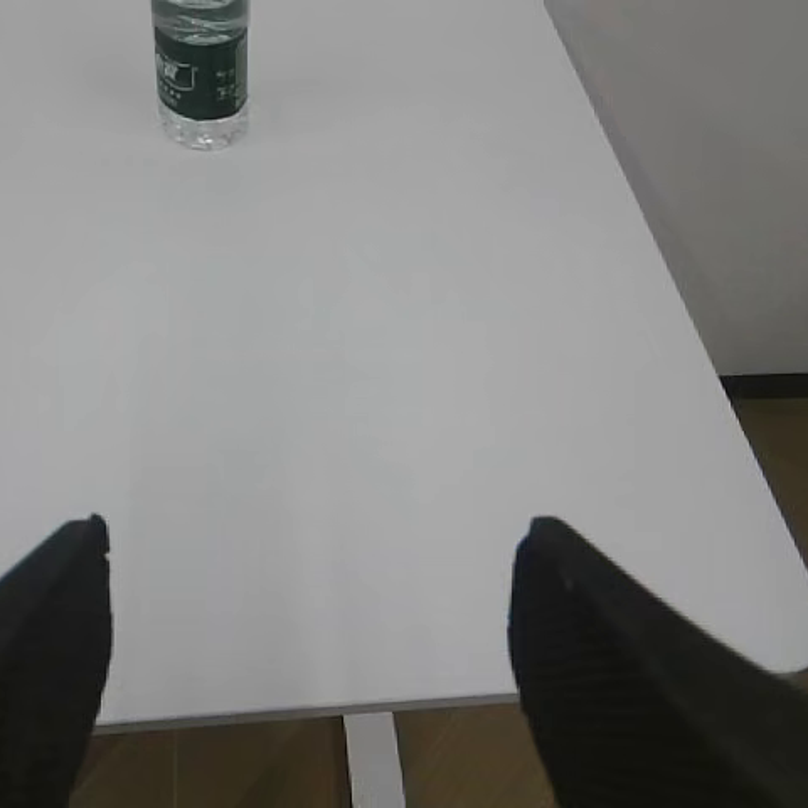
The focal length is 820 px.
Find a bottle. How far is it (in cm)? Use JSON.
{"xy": [201, 34], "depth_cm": 49.2}
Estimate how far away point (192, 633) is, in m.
0.367
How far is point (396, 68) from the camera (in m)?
0.633
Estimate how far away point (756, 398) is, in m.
1.533
